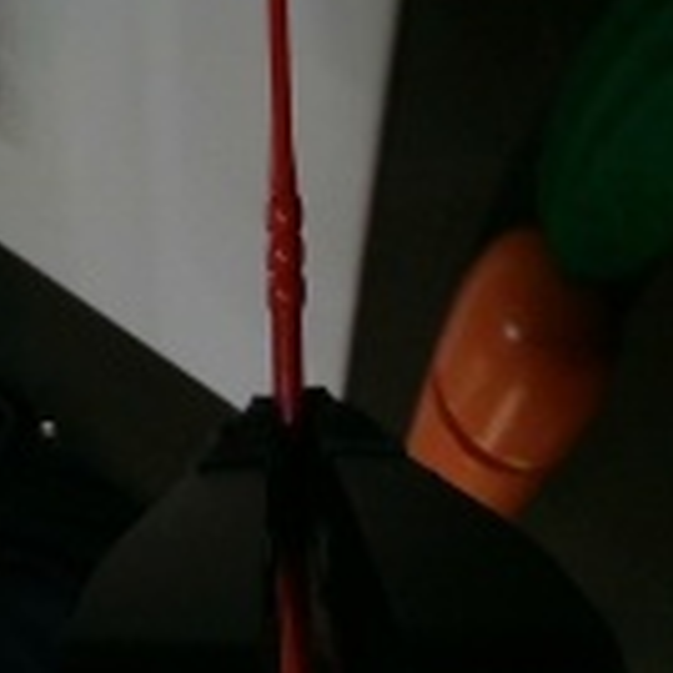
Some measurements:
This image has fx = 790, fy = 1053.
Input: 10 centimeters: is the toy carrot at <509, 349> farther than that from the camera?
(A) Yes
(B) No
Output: A
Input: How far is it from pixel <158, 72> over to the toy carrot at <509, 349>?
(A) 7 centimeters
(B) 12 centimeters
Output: B
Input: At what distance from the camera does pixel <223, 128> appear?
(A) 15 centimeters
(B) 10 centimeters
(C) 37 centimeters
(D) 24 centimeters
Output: D
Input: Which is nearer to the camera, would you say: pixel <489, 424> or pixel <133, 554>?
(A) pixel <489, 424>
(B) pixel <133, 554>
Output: B
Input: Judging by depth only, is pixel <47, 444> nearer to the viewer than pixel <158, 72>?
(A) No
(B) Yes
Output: A
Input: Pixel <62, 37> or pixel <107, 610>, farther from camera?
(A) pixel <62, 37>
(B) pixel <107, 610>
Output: A
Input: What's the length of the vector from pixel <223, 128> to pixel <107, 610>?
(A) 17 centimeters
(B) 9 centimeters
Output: A
